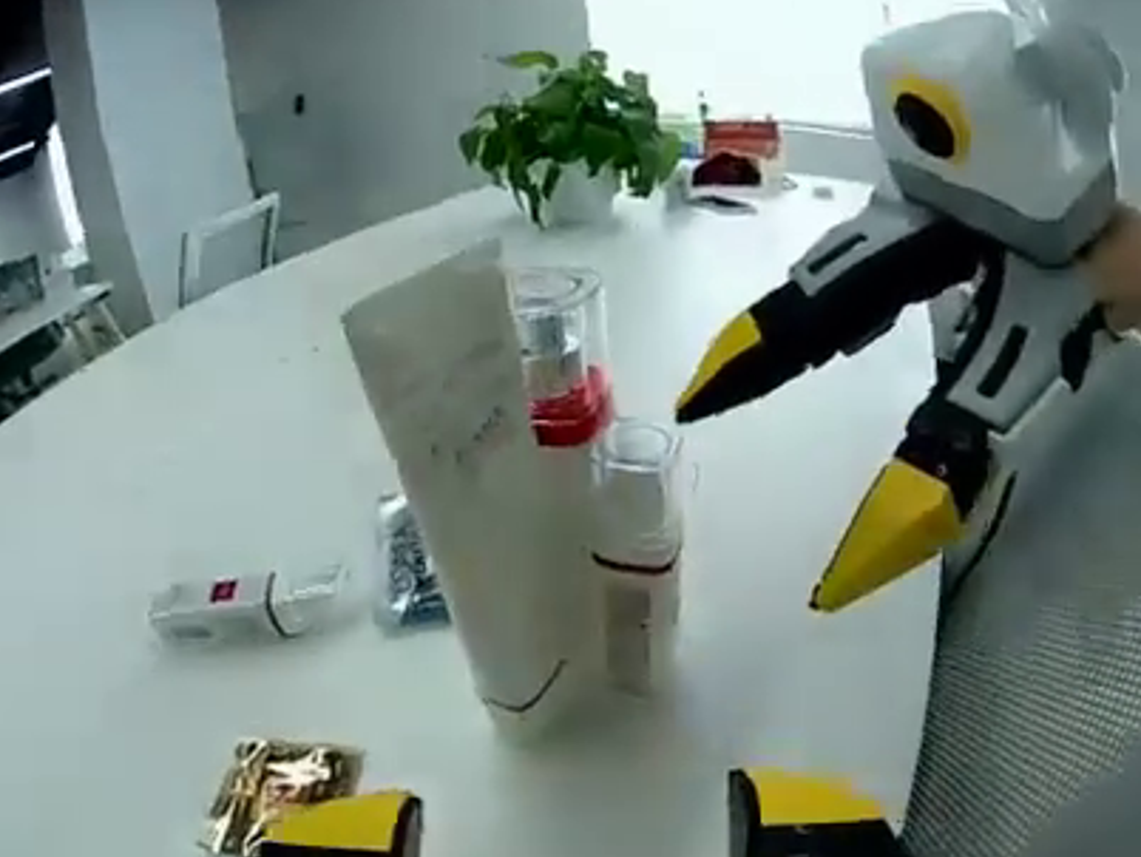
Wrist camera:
Prompt: If the potted plant @ (586, 137) and the small white bottle @ (637, 532) were towed in a line straight toward the camera, would the potted plant @ (586, 137) be in front?
Response: No.

Prompt: Would the potted plant @ (586, 137) take up less of the picture if it were relocated to the small white bottle @ (637, 532)'s position?
Response: No.

